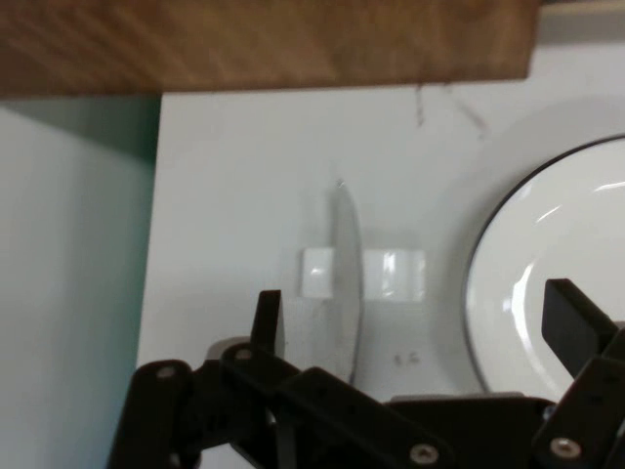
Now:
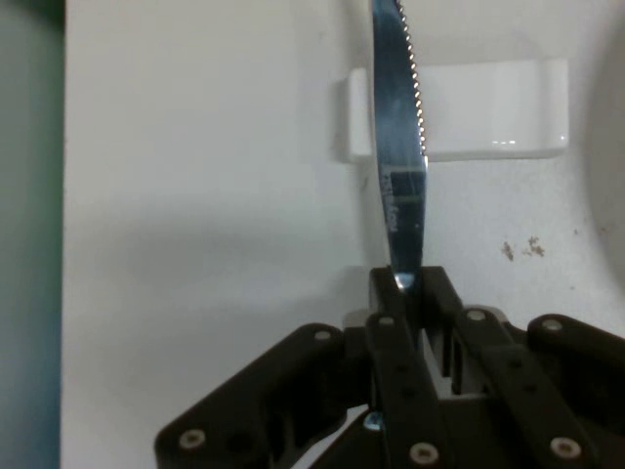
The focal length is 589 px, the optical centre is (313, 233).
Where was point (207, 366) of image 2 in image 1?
hidden
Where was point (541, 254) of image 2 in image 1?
[418, 362]
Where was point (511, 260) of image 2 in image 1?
[400, 365]
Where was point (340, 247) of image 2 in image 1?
[301, 351]
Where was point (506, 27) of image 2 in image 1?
[401, 223]
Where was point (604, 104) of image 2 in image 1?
[455, 272]
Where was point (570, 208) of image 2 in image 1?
[434, 335]
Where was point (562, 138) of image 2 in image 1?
[421, 295]
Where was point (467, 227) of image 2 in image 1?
[374, 343]
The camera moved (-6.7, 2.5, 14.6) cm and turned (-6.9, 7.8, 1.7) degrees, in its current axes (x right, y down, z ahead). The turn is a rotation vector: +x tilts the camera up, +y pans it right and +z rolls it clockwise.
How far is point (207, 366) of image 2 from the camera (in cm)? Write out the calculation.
Same point in image 1: hidden, so can't triangulate
Depth by eye ~ 23.6 cm
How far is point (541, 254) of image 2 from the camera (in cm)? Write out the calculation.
Same point in image 1: (418, 362)
Lens distortion: small
With the camera's turn undone = (418, 362) rotated by (6.9, -7.8, -1.7) degrees = (338, 286)
Shift in x = 338 - 541 = -203 px
Pixels from centre = 338 - 313 = 25 px
Depth = (focal length * move right - pixels from centre * move ahead) / shift = (589 * (-6.7) - 25 * 14.6) / (-203) = (-3946.3 - 365) / (-203) = -4311.3 / (-203) = 21.2 cm
